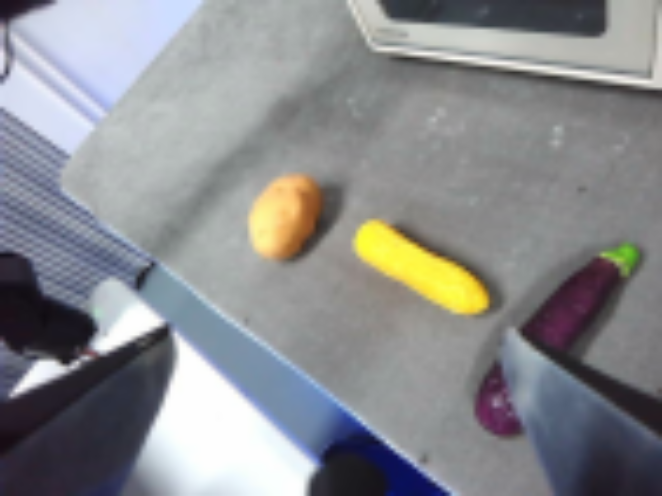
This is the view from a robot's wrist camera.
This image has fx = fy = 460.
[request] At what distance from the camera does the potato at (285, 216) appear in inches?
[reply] about 17.5 inches
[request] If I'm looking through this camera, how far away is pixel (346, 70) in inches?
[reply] about 23.1 inches
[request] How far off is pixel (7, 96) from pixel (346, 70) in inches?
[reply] about 43.9 inches
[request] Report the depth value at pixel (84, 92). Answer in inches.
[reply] about 53.3 inches
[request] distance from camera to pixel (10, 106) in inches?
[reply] about 49.3 inches
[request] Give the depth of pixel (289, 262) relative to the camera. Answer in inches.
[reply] about 18.9 inches
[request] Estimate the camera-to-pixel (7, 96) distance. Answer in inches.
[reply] about 48.6 inches
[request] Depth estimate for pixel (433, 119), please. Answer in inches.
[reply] about 19.1 inches
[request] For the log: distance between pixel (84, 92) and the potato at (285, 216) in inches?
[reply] about 47.8 inches
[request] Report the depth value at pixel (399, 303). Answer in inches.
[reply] about 15.9 inches
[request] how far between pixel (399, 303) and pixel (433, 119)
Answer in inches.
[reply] about 8.0 inches
